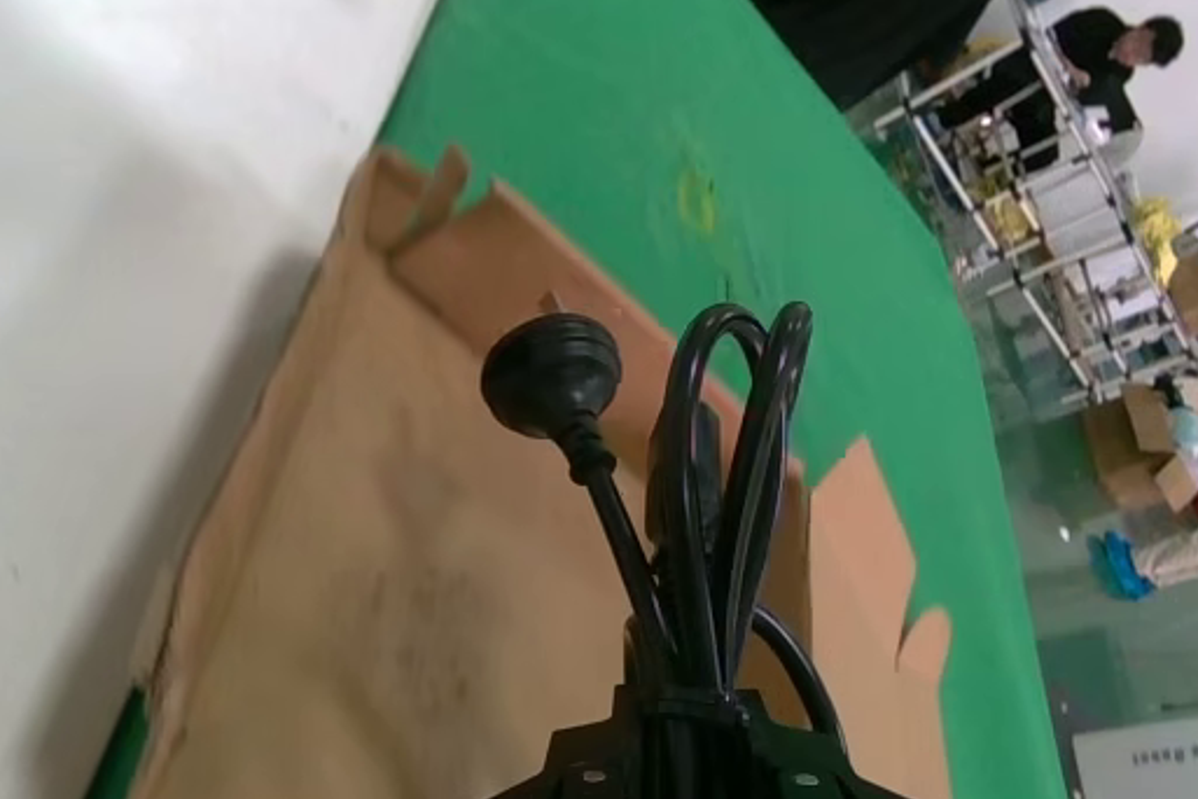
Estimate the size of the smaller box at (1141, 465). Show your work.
Actual span ≈ 59.8 cm
Edge pixels: (1115, 399), (1157, 503)
Span in the image = √((1157 − 1115)² + (503 − 399)²) = 112 px
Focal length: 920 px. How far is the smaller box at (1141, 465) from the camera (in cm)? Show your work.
Depth = focal length × actual span / span in the image = 920 × 59.8 / 112 = 491.2 cm
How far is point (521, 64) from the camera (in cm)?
41.7
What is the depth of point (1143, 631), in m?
4.400
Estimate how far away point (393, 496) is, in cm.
26.7
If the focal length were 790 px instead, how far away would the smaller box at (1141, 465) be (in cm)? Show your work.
Depth = focal length × actual span / span in the image = 790 × 59.8 / 112 = 421.8 cm
